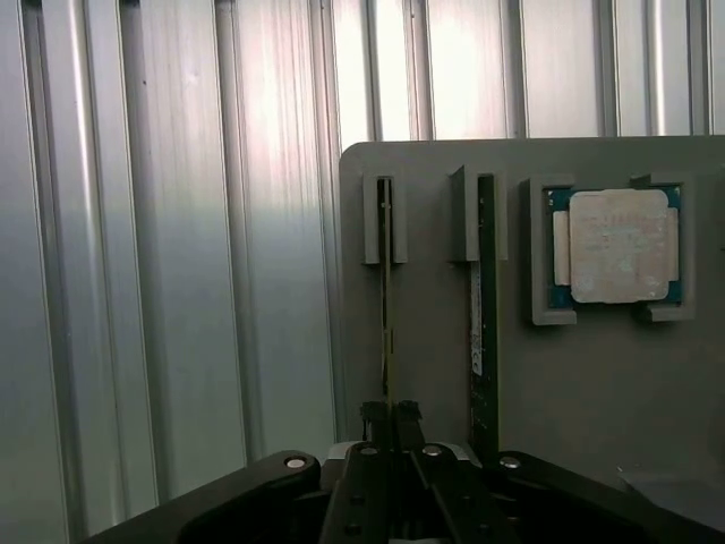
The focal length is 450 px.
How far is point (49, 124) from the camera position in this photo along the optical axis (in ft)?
0.61

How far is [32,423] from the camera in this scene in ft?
0.61

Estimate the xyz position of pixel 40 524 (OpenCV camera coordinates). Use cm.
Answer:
(-13.7, 10.5, 18.8)

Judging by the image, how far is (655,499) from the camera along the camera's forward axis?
17.1 cm

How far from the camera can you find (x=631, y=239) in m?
0.17

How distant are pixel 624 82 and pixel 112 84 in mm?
215

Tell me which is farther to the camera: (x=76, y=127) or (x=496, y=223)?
(x=76, y=127)

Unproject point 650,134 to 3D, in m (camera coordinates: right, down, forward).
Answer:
(0.123, -0.061, 0.187)

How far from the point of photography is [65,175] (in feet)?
0.61

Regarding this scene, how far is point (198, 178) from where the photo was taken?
7.32 inches

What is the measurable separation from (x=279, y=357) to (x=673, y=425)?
167mm

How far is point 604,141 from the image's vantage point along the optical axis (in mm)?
181

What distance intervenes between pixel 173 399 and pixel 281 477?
11.3 cm

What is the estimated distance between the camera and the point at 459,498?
0.08 m

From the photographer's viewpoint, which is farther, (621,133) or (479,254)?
(621,133)

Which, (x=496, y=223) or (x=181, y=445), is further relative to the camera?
(x=181, y=445)

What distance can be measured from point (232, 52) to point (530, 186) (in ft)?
0.44

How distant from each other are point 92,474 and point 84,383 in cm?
3.9

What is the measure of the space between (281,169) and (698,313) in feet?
0.60

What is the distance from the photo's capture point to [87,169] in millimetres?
185

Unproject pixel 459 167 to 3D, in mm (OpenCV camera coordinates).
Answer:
(39, -44, 179)
